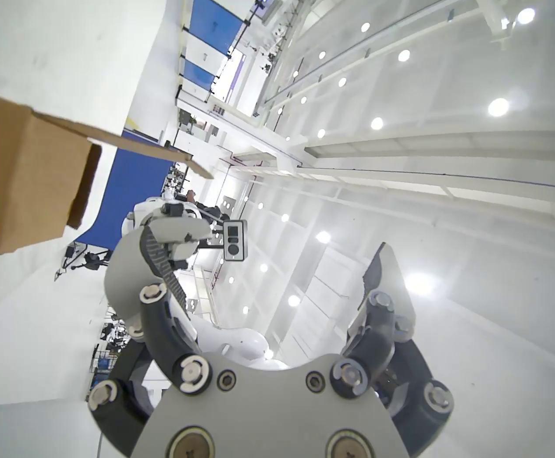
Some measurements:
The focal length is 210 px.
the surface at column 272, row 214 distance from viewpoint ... 10.1 m.
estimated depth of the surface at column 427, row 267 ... 6.4 m.
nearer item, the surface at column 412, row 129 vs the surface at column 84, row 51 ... The surface at column 84, row 51.
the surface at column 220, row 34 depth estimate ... 3.8 m.
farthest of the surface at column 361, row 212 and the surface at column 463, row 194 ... The surface at column 361, row 212.
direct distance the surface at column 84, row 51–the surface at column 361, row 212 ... 9.3 m.
